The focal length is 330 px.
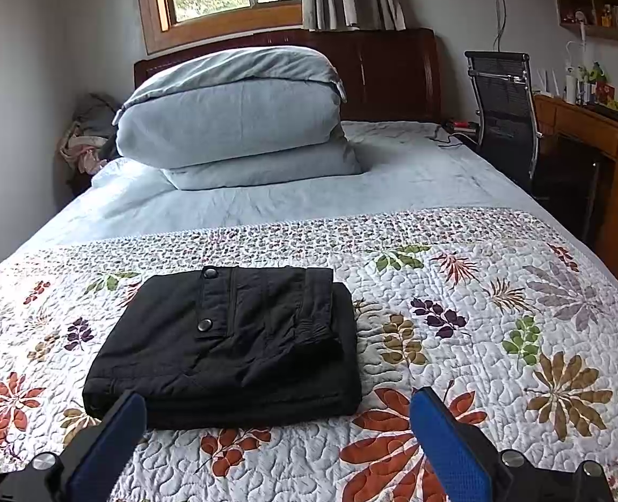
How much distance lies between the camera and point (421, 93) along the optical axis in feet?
5.72

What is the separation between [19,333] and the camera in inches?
18.59

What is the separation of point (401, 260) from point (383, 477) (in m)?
0.40

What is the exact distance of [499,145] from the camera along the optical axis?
132.0cm

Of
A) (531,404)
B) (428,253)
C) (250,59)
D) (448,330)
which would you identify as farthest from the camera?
(250,59)

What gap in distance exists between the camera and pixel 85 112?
1.72 metres

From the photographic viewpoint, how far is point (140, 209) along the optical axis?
0.99m

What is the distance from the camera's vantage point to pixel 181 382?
304 mm

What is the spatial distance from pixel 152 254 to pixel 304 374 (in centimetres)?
56.1

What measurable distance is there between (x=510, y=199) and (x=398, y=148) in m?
0.54

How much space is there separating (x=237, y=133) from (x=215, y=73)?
24.5cm

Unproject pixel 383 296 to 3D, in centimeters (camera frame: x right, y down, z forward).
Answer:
(11.8, 6.9, 51.2)

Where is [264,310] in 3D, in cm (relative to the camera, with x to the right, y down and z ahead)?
(-5.4, 7.2, 39.5)

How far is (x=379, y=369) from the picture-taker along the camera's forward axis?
1.262 feet

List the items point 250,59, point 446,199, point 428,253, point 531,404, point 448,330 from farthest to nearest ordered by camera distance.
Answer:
point 250,59 > point 446,199 > point 428,253 > point 448,330 > point 531,404

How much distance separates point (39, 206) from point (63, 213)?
2.387 feet

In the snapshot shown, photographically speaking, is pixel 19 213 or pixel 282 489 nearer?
pixel 282 489

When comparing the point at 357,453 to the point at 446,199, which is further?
the point at 446,199

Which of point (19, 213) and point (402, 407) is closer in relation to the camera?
point (402, 407)

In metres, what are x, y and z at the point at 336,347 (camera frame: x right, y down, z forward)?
(0.030, 0.102, 0.339)

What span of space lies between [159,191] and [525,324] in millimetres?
1142

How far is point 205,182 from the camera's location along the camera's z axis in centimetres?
103.3

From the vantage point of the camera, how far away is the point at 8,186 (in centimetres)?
120.6
